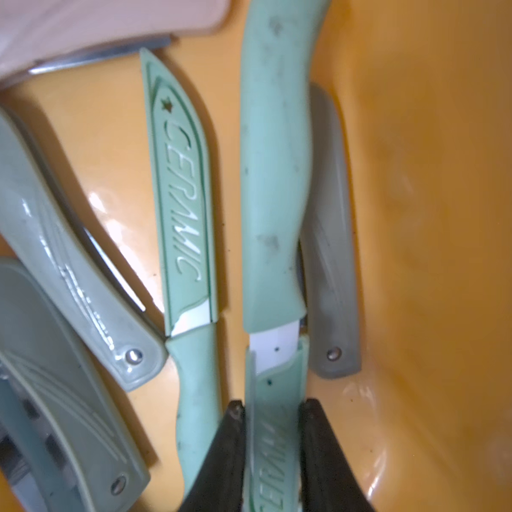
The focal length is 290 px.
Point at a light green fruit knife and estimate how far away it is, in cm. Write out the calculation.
Pixel: (180, 161)
Edge pixels: (161, 272), (214, 267)
Apparent size = √((214 - 161)² + (272 - 267)²) = 53 px
Real size ≈ 1.8 cm
Depth = focal length × real size / apparent size = 290 × 1.8 / 53 = 9.8 cm
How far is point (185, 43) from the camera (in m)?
0.090
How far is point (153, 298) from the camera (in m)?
0.106
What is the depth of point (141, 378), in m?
0.104
